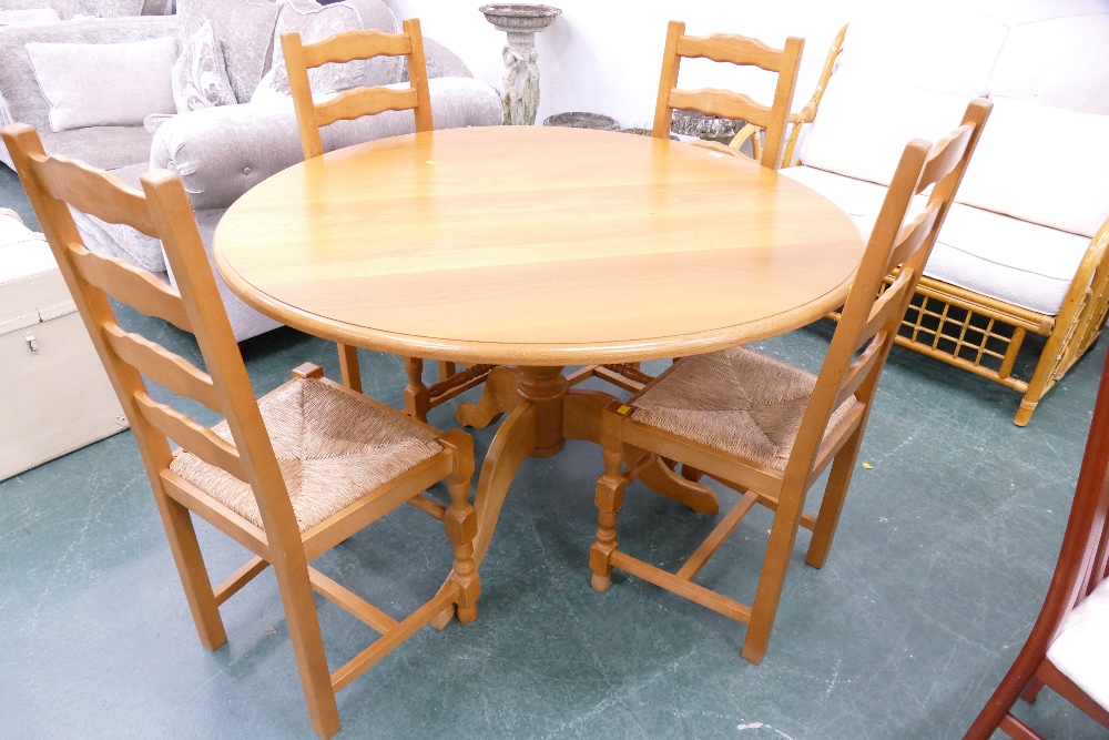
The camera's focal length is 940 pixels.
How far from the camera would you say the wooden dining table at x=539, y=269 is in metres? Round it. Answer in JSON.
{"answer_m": 1.6}
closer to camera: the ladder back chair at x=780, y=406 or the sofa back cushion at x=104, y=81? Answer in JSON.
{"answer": "ladder back chair"}
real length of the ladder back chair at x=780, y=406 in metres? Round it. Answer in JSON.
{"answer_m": 1.1}
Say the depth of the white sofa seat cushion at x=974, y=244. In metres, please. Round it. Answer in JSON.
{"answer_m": 2.5}
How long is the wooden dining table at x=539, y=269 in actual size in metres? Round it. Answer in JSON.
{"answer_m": 1.1}
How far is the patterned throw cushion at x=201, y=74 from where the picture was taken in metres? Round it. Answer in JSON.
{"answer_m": 3.2}
